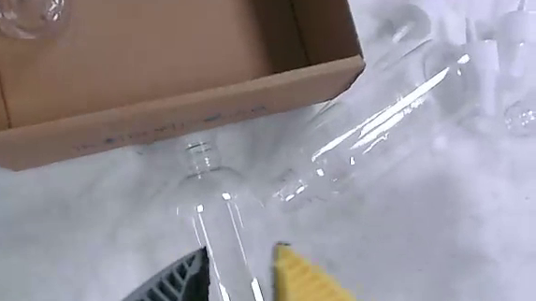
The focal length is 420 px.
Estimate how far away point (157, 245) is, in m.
0.202
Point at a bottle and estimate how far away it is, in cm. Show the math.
Pixel: (398, 108)
Opposite edges: (268, 202), (468, 55)
Span in the image = √((468 − 268)² + (202 − 55)²) = 248 px
Actual span ≈ 13.8 cm
Depth = focal length × actual span / span in the image = 420 × 13.8 / 248 = 23.4 cm
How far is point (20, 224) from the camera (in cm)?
19.5
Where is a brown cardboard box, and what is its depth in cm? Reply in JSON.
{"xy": [175, 47], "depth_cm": 21.4}
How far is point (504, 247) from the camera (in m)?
0.227
